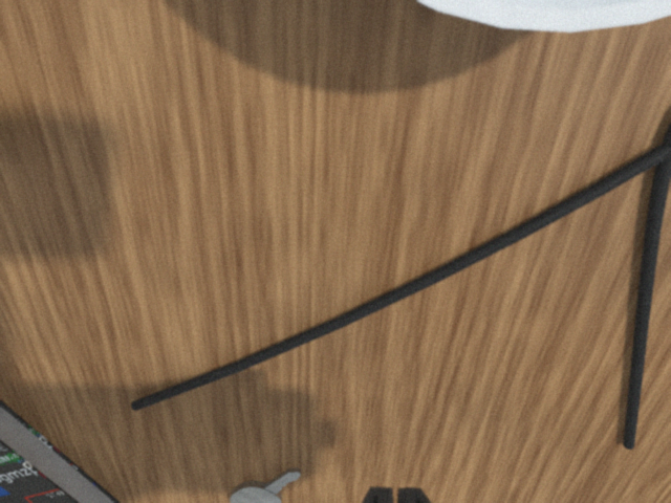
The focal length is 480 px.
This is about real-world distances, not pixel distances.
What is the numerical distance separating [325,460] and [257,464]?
3.0 centimetres

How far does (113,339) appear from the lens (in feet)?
0.552

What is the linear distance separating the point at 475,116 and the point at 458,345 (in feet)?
0.259

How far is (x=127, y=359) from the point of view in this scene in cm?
17.4

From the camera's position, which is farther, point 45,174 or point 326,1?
point 45,174

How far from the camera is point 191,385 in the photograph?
17.4 cm

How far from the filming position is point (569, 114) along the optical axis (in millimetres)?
121

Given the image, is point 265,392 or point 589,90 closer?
point 589,90

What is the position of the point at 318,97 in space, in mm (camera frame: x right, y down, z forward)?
(-4, -38, 121)

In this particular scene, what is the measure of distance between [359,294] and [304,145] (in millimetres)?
52

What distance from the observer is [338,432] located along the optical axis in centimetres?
19.2

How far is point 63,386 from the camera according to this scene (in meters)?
0.182

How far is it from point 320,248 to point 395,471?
0.380 feet

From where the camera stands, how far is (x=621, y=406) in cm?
17.9

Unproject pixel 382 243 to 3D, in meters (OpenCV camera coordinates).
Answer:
(0.014, -0.002, 0.143)

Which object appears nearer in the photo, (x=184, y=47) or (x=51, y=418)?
(x=184, y=47)

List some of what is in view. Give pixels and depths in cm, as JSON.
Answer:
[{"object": "key", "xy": [264, 489], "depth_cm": 21.0}]

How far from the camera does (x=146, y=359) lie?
0.173 meters
